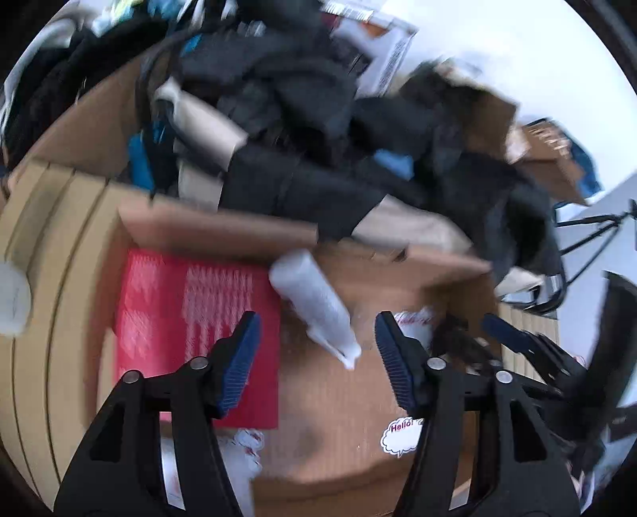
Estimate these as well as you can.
How far from the camera would you say the open box near 223,231 is in cm? Round it.

13 centimetres

Can you tell if the point at 378,82 is closer to the camera than the red pack near 191,318?

No

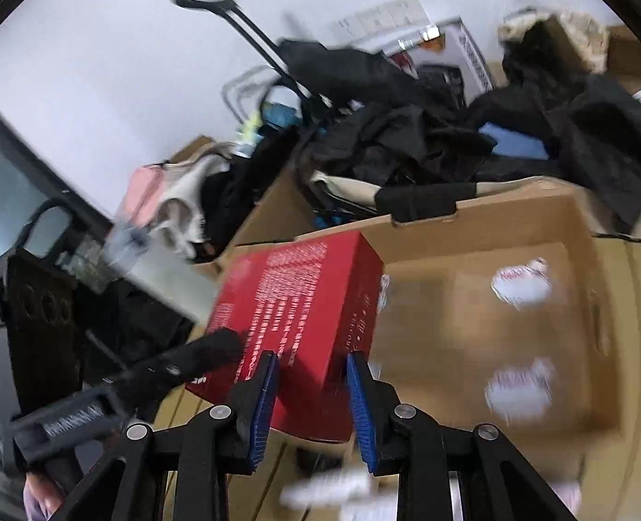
How far from the camera would you say the red box near 299,305 is in cm? Round it.

14 centimetres

Can you tell if the point at 428,170 is closer to the camera than the open cardboard box near 478,323?

No

